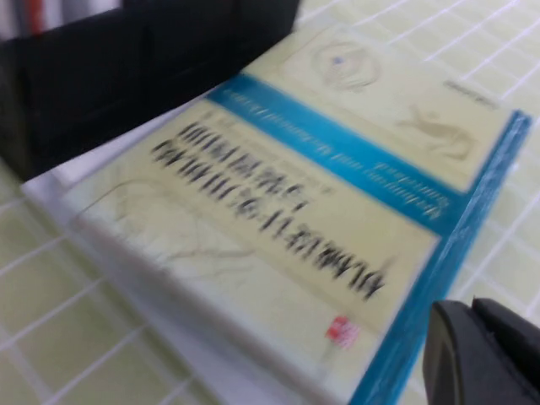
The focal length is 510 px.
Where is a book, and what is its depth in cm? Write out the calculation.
Pixel: (310, 204)
Edges: (158, 130), (453, 275)
Span in the image = √((453 - 158)² + (275 - 130)²) = 329 px
True span ≈ 18.9 cm
Distance from the camera = focal length · true span / span in the image = 510 · 18.9 / 329 = 29.3 cm
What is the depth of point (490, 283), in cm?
35.1
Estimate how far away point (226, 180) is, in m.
0.293
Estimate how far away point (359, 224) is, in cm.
28.7
